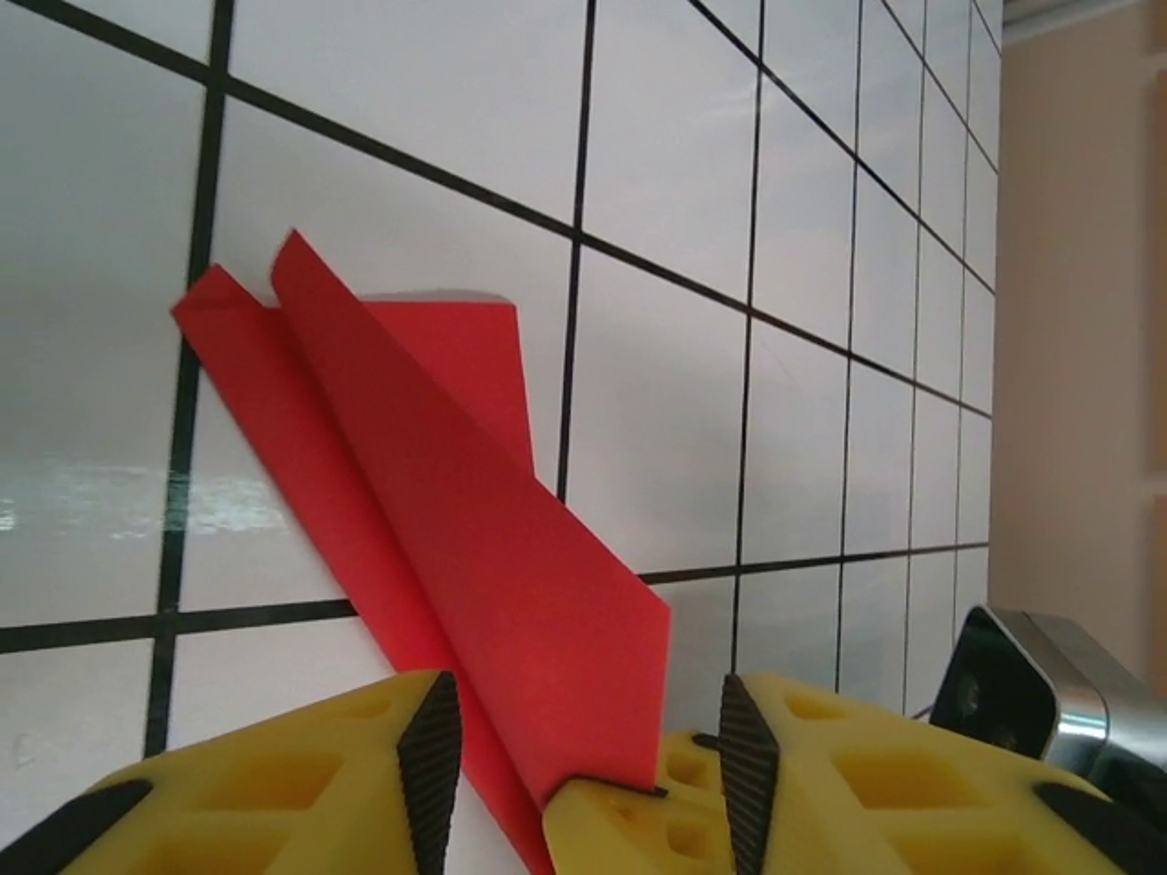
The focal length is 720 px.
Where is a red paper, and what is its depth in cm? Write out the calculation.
Location: (553, 637)
Edges: (293, 236), (639, 785)
Size in pixels = √((639 − 293)² + (785 − 236)²) = 649 px
Real size ≈ 14.1 cm
Depth = focal length × real size ÷ size in pixels = 720 × 14.1 ÷ 649 = 15.6 cm
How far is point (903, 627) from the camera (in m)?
0.416
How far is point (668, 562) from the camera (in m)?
0.240
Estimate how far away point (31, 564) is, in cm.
11.2
